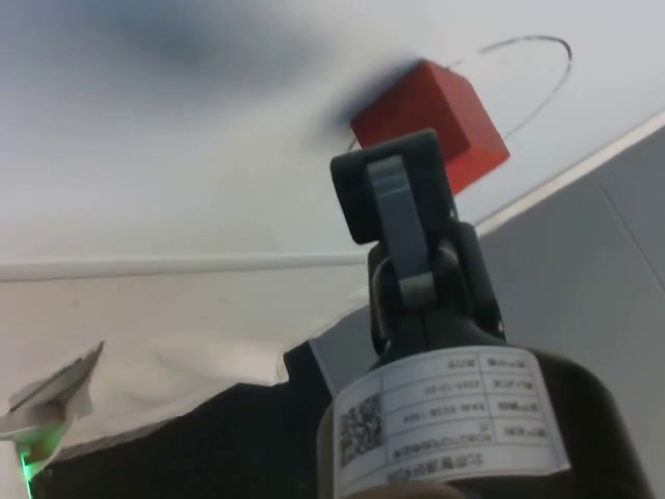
How far does the surface at column 218, row 287 sit from the surface at column 639, row 322? Use a full sentence.
Answer:
As the crow flies, the surface at column 639, row 322 to the surface at column 218, row 287 is 104.1 cm.
What's the range from the camera to the surface at column 190, row 137? Use a full sentence.
Answer:
Relative to the camera, the surface at column 190, row 137 sits at a depth of 28.3 cm.
Which has the larger depth value, the surface at column 631, row 204 or the surface at column 218, row 287? Use a full sentence.
Answer:
When the surface at column 631, row 204 and the surface at column 218, row 287 are compared by camera distance, the farther is the surface at column 631, row 204.
Which is the far one, the surface at column 198, row 477 or the surface at column 402, row 116? Use a full sentence.
Answer:
When the surface at column 198, row 477 and the surface at column 402, row 116 are compared by camera distance, the farther is the surface at column 198, row 477.
Length of the straight line joining the surface at column 190, row 137 and the surface at column 461, row 88? Use a full sentence.
Answer:
Going straight from the surface at column 190, row 137 to the surface at column 461, row 88 covers 13.6 cm.
